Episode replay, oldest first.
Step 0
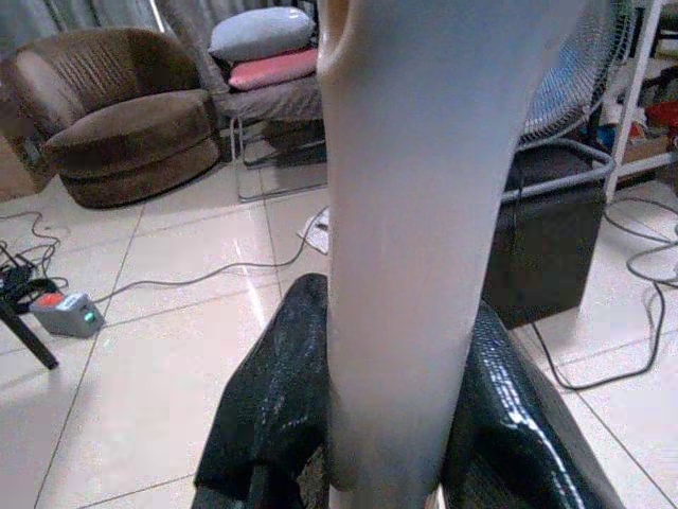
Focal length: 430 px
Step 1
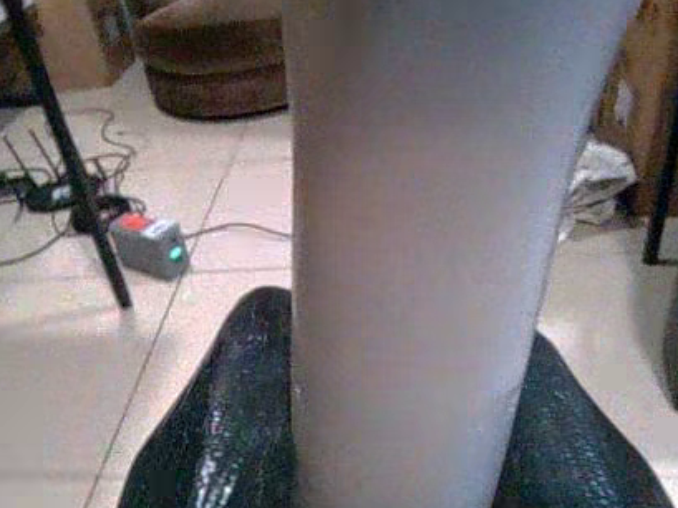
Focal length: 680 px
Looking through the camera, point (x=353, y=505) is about 0.06m away.
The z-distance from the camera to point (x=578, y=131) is 0.06m.
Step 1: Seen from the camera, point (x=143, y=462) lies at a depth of 0.06m.
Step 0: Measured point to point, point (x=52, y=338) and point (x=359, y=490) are 1.36m apart.
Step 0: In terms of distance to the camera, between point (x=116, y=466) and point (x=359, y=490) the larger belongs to point (x=116, y=466).
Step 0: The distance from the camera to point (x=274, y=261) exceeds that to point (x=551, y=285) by 0.38m.
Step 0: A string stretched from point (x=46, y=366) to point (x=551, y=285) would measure 1.20m.
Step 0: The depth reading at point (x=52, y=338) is 1.16m.
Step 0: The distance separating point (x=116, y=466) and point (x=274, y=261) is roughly 0.64m.
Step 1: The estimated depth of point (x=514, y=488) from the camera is 0.06m.
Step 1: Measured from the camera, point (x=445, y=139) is 0.05m away.
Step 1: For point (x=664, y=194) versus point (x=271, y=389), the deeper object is point (x=664, y=194).
